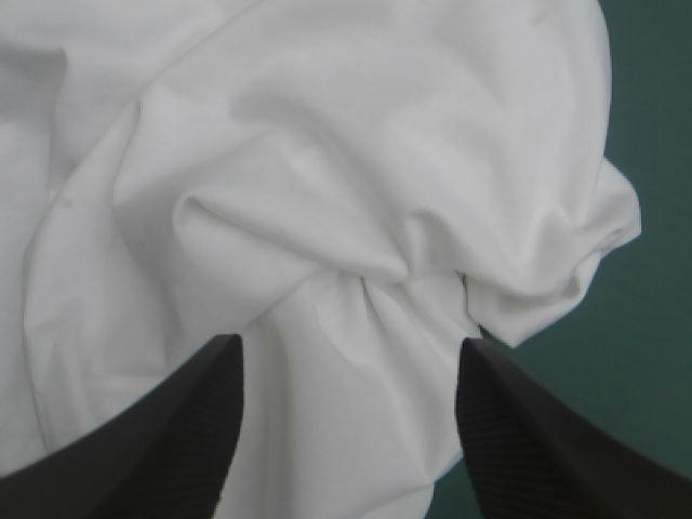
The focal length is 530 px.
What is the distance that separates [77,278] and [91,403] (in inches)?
2.20

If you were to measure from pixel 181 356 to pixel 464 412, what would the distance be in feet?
0.51

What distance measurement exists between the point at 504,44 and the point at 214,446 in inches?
6.90

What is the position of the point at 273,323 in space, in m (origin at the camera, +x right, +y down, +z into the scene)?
(-0.032, 0.040, 0.237)

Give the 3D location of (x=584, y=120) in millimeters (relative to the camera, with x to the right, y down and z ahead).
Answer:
(94, -45, 211)

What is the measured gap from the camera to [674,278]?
9.28 inches

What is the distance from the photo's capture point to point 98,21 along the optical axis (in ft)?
0.79

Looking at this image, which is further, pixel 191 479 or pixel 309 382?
pixel 309 382

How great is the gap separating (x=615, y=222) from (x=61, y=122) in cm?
24.3

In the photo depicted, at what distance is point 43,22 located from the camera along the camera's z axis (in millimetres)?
244

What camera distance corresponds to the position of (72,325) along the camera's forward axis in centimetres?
24.1

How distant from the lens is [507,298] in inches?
8.39

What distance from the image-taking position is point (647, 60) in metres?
0.24

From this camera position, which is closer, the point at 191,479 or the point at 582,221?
the point at 191,479

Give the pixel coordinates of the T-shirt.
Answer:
(324,195)

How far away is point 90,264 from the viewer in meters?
0.24

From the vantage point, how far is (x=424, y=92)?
20.8 cm

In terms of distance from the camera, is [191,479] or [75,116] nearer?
[191,479]
